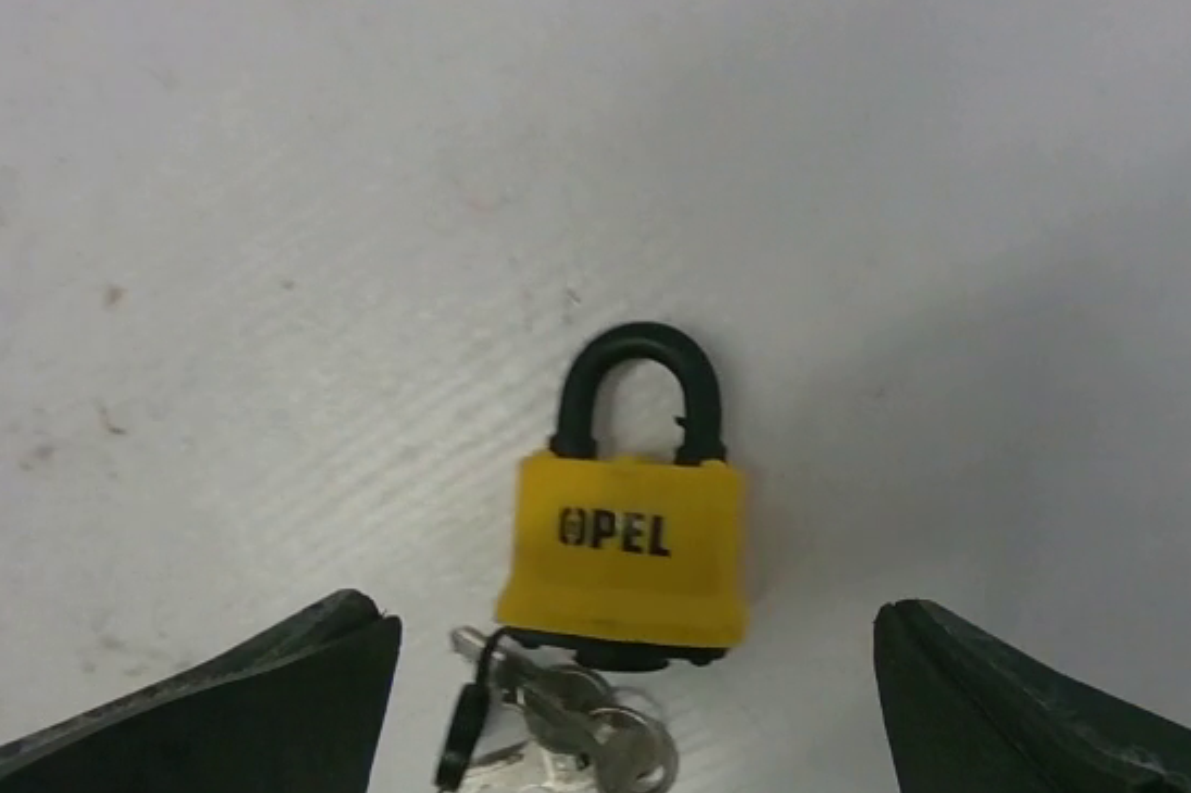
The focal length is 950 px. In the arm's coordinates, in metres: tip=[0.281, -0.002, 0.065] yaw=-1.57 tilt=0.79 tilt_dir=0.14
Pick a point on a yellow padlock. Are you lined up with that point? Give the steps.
Yellow padlock: pixel (629, 539)
Where the gripper would land if lowered vertically: (649, 578)
Gap right in the image: about -0.004 m
Gap up in the image: about 0.007 m
Image right, in the arm's axes = (cos(yaw), sin(yaw)) = (cos(-1.57), sin(-1.57)) = (0.001, -1.000)
Image up, in the arm's axes = (-sin(yaw), cos(yaw)) = (1.000, 0.001)
Move = gap right * image right + gap up * image up = -0.004 * (0.001, -1.000) + 0.007 * (1.000, 0.001) = (0.007, 0.004) m
Target = tip + move = (0.281, -0.002) + (0.007, 0.004) = (0.288, 0.002) m
Distance to move = sqrt(0.007^2 + 0.004^2) = 0.008 m
Lined up (within 0.02 m)? 0.008 < 0.02, so yes
